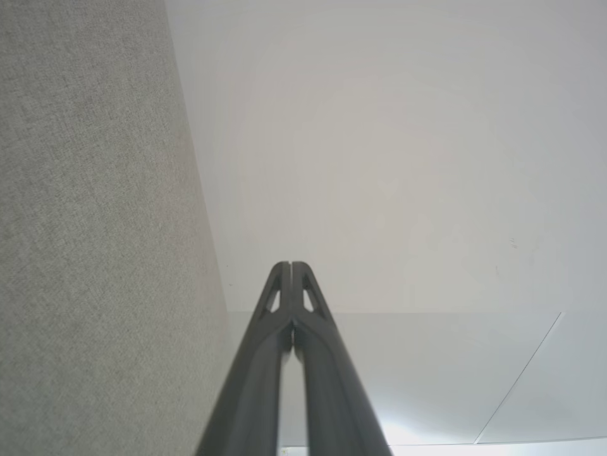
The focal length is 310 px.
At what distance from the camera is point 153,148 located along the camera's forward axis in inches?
10.50

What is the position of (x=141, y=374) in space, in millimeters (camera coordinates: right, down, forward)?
(-130, 118, 246)

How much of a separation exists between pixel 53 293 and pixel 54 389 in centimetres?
5.3

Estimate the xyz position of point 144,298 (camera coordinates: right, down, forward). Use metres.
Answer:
(-0.129, 0.057, 0.249)

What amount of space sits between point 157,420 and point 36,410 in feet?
0.465

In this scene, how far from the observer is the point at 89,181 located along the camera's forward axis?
7.28 inches

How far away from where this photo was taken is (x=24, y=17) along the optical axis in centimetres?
13.6

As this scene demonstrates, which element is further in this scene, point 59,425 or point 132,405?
point 132,405

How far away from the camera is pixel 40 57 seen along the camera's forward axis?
14.7cm

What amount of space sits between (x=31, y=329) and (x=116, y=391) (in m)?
0.091

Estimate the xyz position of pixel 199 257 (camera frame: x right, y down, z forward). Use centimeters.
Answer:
(-12.7, 3.6, 37.7)

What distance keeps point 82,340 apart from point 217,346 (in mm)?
292

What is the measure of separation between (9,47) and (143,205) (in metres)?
0.136

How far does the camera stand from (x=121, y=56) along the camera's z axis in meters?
0.218

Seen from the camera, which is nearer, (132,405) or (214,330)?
(132,405)

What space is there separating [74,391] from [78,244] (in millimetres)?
87

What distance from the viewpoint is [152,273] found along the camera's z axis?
26.2 centimetres

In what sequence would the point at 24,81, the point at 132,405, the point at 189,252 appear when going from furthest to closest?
the point at 189,252 → the point at 132,405 → the point at 24,81

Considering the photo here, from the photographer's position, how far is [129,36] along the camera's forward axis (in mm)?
229

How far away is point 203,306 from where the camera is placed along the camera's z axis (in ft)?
1.287

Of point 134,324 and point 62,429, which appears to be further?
point 134,324

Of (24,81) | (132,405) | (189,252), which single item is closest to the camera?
(24,81)

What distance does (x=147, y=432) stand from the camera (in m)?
0.256
